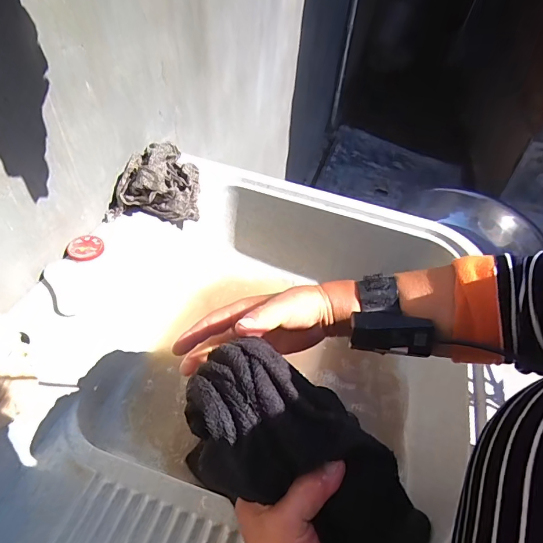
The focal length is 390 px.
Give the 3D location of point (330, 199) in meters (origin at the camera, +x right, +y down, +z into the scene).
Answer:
(0.101, -0.123, 0.663)

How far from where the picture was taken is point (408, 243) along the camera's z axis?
648 mm

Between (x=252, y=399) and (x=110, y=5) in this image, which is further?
(x=110, y=5)

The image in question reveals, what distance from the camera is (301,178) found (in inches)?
96.07

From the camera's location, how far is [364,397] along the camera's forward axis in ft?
2.027

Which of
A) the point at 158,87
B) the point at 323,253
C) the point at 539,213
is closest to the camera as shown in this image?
the point at 158,87

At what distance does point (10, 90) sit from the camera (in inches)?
14.98

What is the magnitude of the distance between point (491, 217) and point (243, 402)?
1.891 m

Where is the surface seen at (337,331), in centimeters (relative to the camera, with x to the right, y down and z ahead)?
(6.8, 6.1, 39.5)

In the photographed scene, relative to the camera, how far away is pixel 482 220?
1.787 metres

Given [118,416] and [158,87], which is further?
[158,87]

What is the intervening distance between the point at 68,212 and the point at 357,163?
2.400 meters

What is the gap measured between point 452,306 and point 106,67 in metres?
0.507

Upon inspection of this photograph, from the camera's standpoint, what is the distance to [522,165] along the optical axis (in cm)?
182.7

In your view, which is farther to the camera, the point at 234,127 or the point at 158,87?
the point at 234,127

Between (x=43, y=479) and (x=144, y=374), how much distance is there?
0.190 meters

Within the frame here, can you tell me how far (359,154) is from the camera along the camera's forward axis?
8.992 feet

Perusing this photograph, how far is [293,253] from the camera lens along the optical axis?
0.733 meters

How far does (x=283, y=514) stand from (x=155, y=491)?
8.28 inches

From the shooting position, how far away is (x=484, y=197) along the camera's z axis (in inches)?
73.82

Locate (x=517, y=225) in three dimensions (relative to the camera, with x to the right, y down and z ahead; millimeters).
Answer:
(1092, -205, 1718)

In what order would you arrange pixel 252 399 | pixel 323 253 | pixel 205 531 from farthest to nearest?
pixel 323 253 > pixel 205 531 > pixel 252 399

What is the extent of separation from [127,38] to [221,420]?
1.755ft
